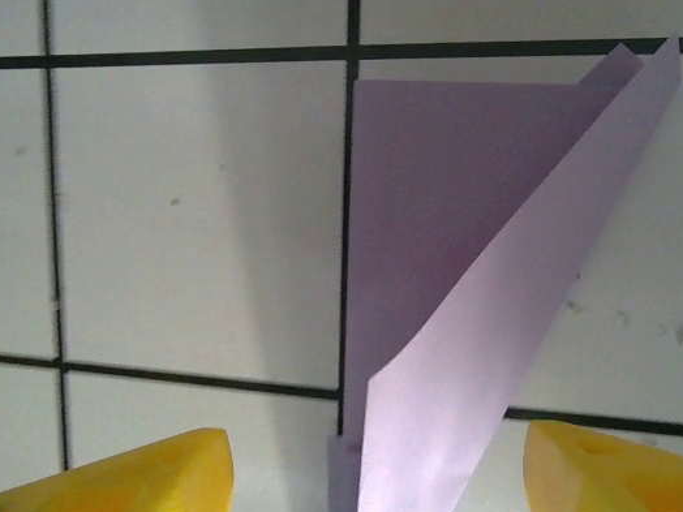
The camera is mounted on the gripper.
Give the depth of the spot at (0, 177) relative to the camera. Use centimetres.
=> 17.6 cm
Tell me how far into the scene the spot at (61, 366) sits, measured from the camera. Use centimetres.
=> 17.8 cm
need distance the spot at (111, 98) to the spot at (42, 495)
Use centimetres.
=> 12.8 cm
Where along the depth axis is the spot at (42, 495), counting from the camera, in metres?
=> 0.070 m
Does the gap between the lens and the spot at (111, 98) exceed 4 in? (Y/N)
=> Y
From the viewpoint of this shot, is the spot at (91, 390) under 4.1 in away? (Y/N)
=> N
